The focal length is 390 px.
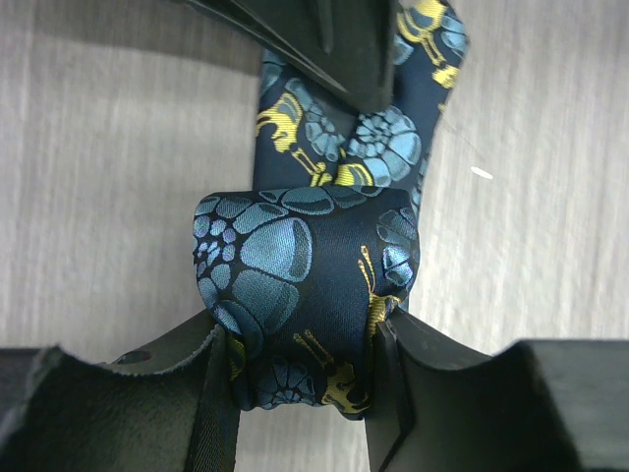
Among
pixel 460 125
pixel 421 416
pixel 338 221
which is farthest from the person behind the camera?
pixel 460 125

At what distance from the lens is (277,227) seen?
3.83 inches

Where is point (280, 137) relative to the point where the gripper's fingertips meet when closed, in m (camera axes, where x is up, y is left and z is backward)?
(0.058, 0.011, -0.004)

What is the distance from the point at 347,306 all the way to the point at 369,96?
8.7 cm

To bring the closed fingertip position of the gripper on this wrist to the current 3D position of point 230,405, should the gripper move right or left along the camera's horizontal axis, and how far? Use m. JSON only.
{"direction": "left", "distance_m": 0.020}

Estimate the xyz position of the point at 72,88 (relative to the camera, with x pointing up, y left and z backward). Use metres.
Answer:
(0.057, 0.094, -0.147)

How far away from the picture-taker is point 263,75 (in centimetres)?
15.4

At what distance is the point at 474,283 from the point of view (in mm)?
173

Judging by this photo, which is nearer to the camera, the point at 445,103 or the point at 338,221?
the point at 338,221

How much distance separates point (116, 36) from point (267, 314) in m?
0.13

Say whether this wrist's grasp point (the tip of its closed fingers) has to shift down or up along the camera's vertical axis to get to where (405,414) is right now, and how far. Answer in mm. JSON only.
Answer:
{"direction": "down", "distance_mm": 17}

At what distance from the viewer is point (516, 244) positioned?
176mm

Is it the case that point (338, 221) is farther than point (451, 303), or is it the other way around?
point (451, 303)

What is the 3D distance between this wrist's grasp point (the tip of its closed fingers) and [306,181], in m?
0.04

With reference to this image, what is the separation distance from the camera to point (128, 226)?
15.1 cm

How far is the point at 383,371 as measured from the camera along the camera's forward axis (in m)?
0.09

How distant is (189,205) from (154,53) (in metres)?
0.06

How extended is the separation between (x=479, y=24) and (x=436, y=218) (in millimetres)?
90

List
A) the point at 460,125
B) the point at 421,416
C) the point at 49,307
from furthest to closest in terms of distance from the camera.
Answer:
1. the point at 460,125
2. the point at 49,307
3. the point at 421,416

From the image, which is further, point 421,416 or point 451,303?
point 451,303

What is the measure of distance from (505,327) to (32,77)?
22.2 centimetres

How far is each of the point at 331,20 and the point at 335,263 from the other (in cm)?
8.0

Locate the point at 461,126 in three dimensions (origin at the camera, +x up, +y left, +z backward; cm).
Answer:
(5.0, -6.5, -17.1)

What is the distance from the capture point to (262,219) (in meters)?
0.10

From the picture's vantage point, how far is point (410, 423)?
0.245 ft

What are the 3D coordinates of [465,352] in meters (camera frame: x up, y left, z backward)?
(-0.023, -0.031, -0.078)

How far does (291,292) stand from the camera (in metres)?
0.09
